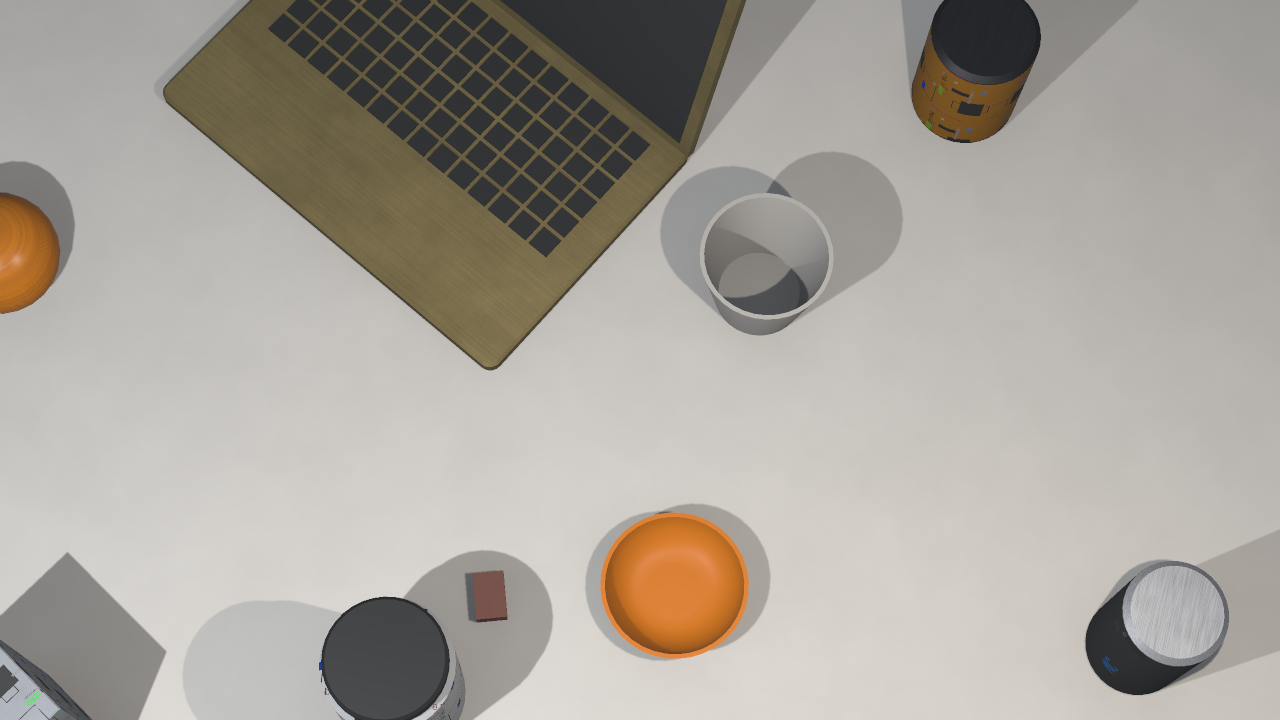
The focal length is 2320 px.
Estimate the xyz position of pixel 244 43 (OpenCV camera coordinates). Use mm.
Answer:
(-281, -225, 1650)

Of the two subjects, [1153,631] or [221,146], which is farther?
[221,146]

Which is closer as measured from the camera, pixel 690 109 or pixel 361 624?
pixel 361 624

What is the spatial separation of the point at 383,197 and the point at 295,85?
0.348ft

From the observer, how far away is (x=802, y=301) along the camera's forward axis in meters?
1.591

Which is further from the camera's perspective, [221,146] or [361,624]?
[221,146]

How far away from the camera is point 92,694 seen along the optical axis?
1.525m

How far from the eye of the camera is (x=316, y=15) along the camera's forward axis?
1.656 meters

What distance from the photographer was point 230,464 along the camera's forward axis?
157.2cm

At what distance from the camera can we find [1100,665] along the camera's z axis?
59.75 inches

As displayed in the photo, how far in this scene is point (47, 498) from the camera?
1.563m

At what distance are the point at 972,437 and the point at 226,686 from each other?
52.8 centimetres

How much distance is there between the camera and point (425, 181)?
5.321 ft

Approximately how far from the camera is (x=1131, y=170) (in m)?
1.648

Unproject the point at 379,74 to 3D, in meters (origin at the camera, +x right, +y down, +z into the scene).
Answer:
(-0.184, -0.202, 1.644)

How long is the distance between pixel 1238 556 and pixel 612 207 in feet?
1.603

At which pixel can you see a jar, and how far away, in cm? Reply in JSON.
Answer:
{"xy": [391, 664], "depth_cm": 139.7}

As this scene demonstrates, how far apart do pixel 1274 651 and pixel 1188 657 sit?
15.3 centimetres

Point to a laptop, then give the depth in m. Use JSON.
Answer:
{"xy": [463, 135], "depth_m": 1.632}
